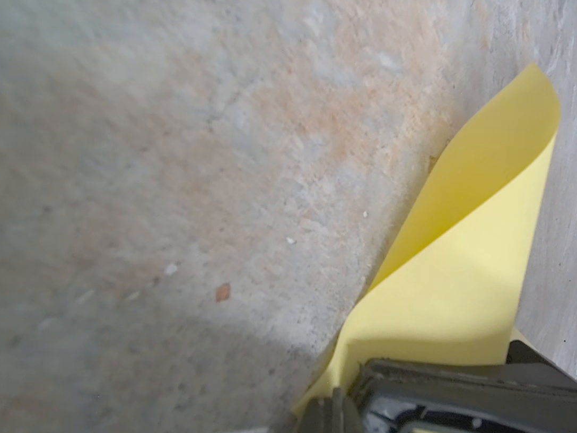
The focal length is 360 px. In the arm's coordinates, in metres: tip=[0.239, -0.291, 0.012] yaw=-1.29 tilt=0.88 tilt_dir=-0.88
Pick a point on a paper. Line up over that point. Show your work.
Paper: at (461, 259)
Where the gripper would land: (334, 407)
Gap right in the picture ≈ 0.035 m
Gap up in the picture ≈ 0.034 m
Picture right, in the arm's axes = (cos(yaw), sin(yaw)) = (cos(-1.29), sin(-1.29)) = (0.277, -0.961)
Picture up, in the arm's axes = (-sin(yaw), cos(yaw)) = (0.961, 0.277)
Move = gap right × picture right + gap up × picture up = 0.035 × (0.277, -0.961) + 0.034 × (0.961, 0.277) = (0.042, -0.024) m
New position = tip + move = (0.239, -0.291) + (0.042, -0.024) = (0.281, -0.315) m
Length of the move = √(0.042² + (-0.024)²) = 0.048 m
Lined up before moving (within 0.02 m)? 0.048 ≥ 0.02, so no
